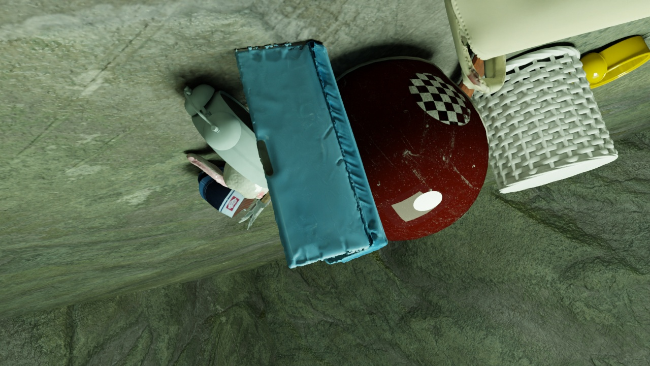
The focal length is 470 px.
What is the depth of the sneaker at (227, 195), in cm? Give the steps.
Opposite edges: (197, 179), (249, 207)
Actual size across the line of sight ≈ 10.8 cm
Apparent size = √((249 - 197)² + (207 - 179)²) = 59 px
Distance = focal length · actual size / apparent size = 470 · 10.8 / 59 = 86.0 cm
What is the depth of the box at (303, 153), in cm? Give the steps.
Opposite edges: (281, 43), (343, 262)
Actual size across the line of sight ≈ 23.9 cm
Apparent size = √((343 - 281)² + (262 - 43)²) = 228 px
Distance = focal length · actual size / apparent size = 470 · 23.9 / 228 = 49.3 cm
